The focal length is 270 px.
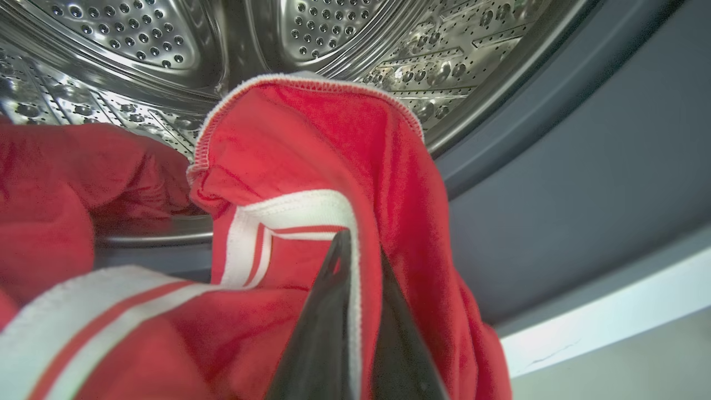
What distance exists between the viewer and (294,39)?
0.312m

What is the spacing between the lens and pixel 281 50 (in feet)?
1.041

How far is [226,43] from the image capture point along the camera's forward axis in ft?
0.970

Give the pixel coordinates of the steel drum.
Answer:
(138, 33)

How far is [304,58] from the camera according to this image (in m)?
0.324

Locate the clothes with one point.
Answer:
(311,144)

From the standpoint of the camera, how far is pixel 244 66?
31.7cm

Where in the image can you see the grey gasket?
[555,166]
